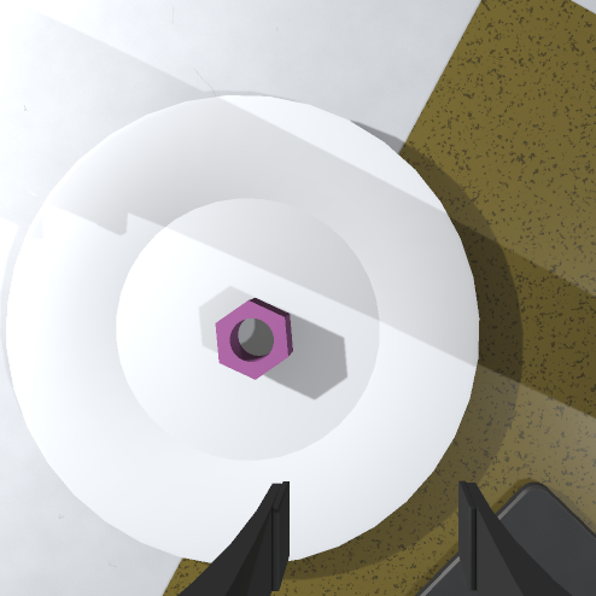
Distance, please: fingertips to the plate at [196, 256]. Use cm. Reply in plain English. Measured from the fingertips, the plate is 24.5 cm away.
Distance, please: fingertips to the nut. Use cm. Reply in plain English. Measured from the fingertips, the nut is 21.4 cm away.
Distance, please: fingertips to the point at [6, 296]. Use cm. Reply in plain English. Measured from the fingertips, the point at [6, 296] is 31.1 cm away.
